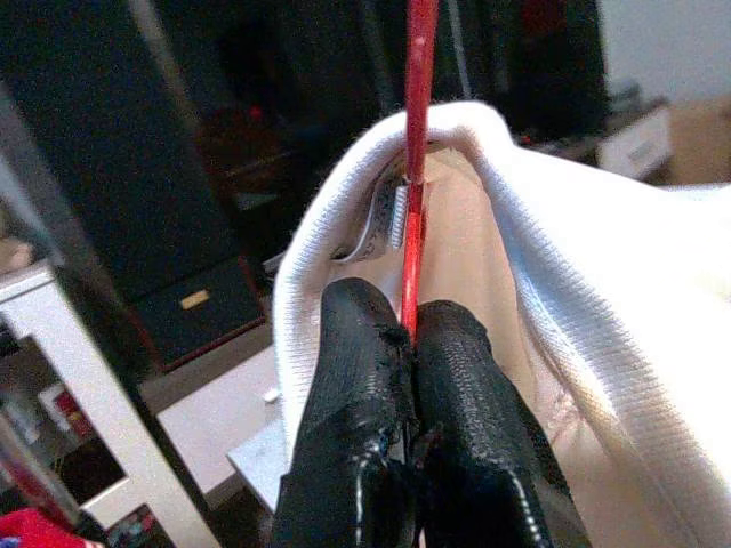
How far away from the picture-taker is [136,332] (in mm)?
885

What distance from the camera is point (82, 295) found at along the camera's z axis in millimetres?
846

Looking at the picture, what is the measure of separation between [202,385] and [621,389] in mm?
886

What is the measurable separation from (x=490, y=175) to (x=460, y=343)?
30 millimetres

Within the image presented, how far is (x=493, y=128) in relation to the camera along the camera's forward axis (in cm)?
8.9

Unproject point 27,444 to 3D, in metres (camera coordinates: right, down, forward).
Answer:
(-0.276, 0.144, 0.377)

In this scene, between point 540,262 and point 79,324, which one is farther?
point 79,324

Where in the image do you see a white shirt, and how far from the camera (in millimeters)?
(594, 331), 77 millimeters

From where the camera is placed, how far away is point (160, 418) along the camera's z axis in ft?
2.775

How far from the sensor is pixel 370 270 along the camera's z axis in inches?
4.32

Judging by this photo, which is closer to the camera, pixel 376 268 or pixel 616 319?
pixel 616 319

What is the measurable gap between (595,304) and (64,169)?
0.966 m

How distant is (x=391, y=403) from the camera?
0.202 ft

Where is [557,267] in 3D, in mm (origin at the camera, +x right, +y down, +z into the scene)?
(33, 0, 80)

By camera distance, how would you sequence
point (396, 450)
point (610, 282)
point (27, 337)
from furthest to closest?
point (27, 337) → point (610, 282) → point (396, 450)

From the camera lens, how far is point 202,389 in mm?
865

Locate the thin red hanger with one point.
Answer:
[417,137]

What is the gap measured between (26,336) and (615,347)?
2.955ft

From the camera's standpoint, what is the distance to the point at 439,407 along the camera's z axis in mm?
65
